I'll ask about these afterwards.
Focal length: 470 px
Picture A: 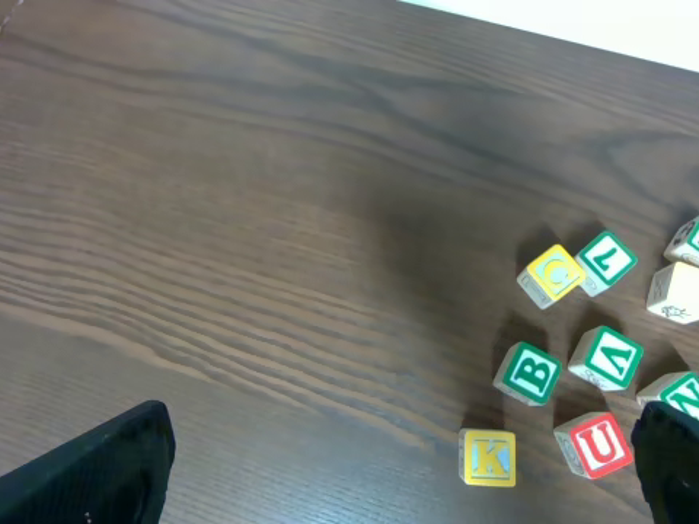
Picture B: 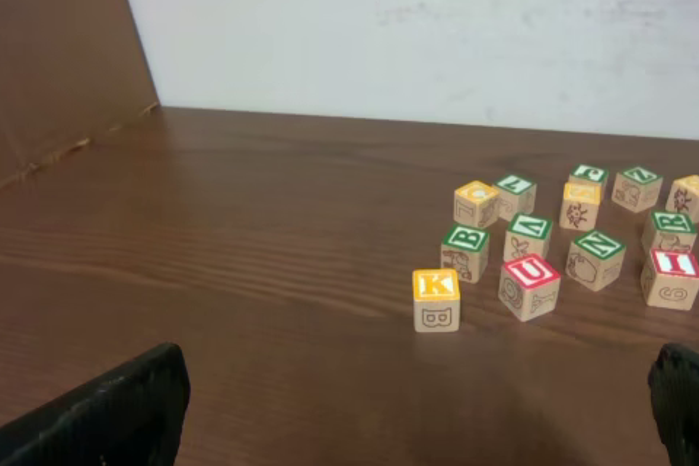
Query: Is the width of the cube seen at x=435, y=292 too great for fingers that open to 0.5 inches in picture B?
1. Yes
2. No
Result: 1
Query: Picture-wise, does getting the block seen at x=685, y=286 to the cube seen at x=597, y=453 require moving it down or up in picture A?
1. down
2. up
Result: 1
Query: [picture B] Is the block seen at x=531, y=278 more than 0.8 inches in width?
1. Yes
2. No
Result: 1
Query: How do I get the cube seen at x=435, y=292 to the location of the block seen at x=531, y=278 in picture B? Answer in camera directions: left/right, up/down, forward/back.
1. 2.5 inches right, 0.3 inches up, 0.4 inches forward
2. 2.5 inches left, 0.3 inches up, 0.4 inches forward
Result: 1
